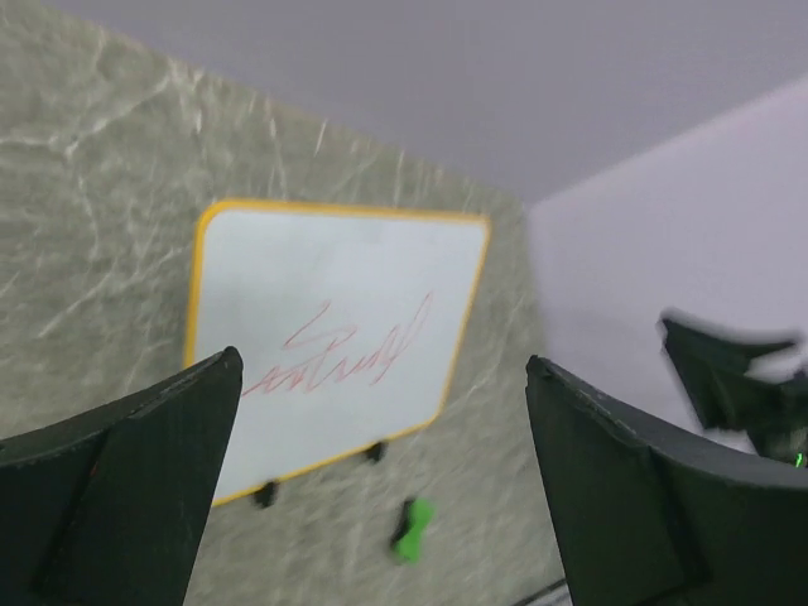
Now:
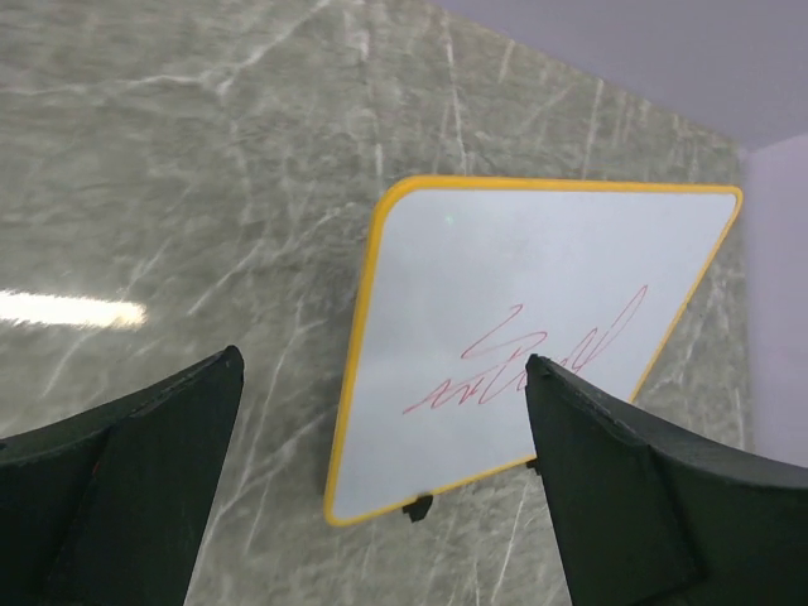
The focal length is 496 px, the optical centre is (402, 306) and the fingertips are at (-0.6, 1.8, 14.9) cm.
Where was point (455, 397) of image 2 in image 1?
[285, 382]
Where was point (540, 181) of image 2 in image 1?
[330, 206]
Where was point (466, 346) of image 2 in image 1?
[286, 337]
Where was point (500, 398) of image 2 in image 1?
[326, 386]
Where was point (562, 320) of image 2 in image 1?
[366, 317]
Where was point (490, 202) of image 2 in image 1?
[291, 222]
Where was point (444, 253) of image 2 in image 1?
[258, 259]
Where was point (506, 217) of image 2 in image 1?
[304, 232]
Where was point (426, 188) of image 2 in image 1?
[235, 208]
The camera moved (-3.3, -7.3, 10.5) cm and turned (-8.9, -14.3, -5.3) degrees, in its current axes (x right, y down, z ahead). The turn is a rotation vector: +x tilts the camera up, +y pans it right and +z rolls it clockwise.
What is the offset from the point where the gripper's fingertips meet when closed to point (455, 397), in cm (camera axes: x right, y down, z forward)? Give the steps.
Same point in image 1: (285, 382)
Lens distortion: small
Corrected for the turn = (285, 382) rotated by (8.9, 14.3, 5.3) degrees = (409, 298)
Shift in y = 298 - 397 = -99 px
Pixels from centre = 298 - 306 = -8 px
Depth = (focal length · move down - pixels from centre · move ahead) / shift = (496 · (-7.3) - (-8) · 10.5) / (-99) = (-3620.8 - (-84)) / (-99) = -3536.8 / (-99) = 35.7 cm
Right of the camera = (x - centre x) · depth / focal length = (455 - 402) · 35.7 / 496 = 3.8 cm
Down from the camera = (y - centre y) · depth / focal length = (397 - 306) · 35.7 / 496 = 6.5 cm
From the fingertips = (right, down, depth) - fingertips = (3.8, 6.5, 35.7) - (-0.6, 1.8, 14.9) = (4.4, 4.7, 20.8) cm
Between the fingers? no
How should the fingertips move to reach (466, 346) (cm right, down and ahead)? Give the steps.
Same point in image 1: (286, 337)
Lens distortion: small
Corrected for the turn = (286, 337) rotated by (8.9, 14.3, 5.3) degrees = (413, 255)
Shift in y = 255 - 346 = -91 px
Pixels from centre = 255 - 306 = -51 px
Depth = (focal length · move down - pixels from centre · move ahead) / shift = (496 · (-7.3) - (-51) · 10.5) / (-91) = (-3620.8 - (-535.5)) / (-91) = -3085.3 / (-91) = 33.9 cm
Right of the camera = (x - centre x) · depth / focal length = (466 - 402) · 33.9 / 496 = 4.4 cm
Down from the camera = (y - centre y) · depth / focal length = (346 - 306) · 33.9 / 496 = 2.7 cm
From the fingertips = (right, down, depth) - fingertips = (4.4, 2.7, 33.9) - (-0.6, 1.8, 14.9) = (5.0, 0.9, 19.0) cm
Between the fingers? no
